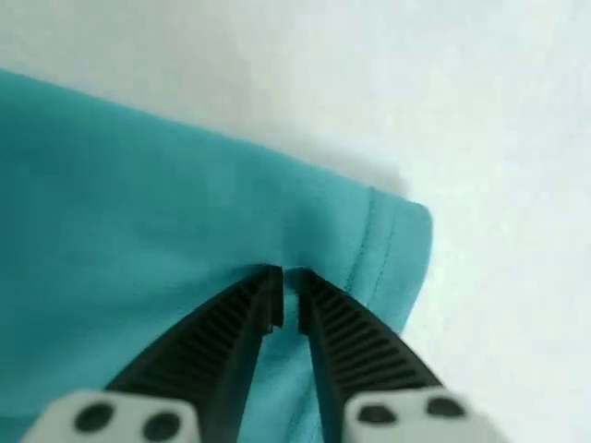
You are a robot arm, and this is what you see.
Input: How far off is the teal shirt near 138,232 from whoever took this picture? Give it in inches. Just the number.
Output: 5.3
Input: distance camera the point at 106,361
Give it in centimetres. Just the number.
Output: 14.5
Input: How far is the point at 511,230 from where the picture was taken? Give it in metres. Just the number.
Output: 0.147
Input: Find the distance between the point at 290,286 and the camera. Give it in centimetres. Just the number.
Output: 14.1
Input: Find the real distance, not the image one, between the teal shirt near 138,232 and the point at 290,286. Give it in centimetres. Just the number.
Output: 5.3
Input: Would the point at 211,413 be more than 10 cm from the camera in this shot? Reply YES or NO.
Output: NO
